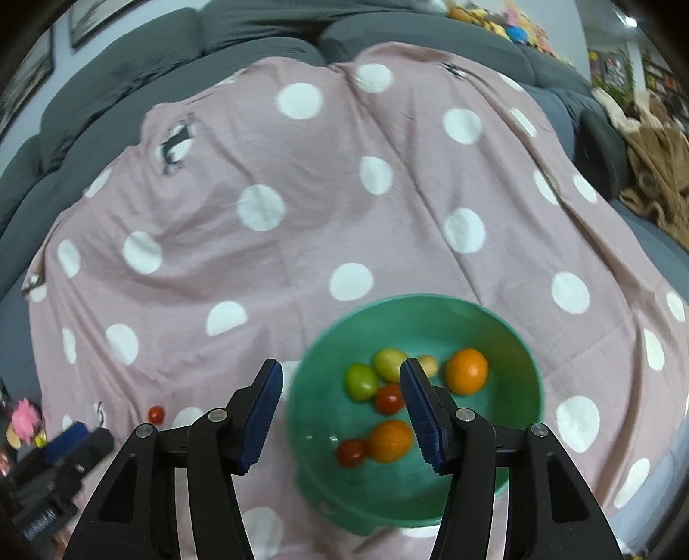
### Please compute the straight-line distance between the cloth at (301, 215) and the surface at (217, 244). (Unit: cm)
approx 13.3 centimetres

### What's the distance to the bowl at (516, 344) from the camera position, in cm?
18.8 centimetres, roughly.

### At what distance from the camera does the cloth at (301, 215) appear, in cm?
Its depth is about 38.5 centimetres.

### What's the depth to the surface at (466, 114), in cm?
Approximately 33.9 centimetres.

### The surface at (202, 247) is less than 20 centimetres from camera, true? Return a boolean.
False

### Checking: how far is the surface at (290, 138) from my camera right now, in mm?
It's 328 millimetres away.

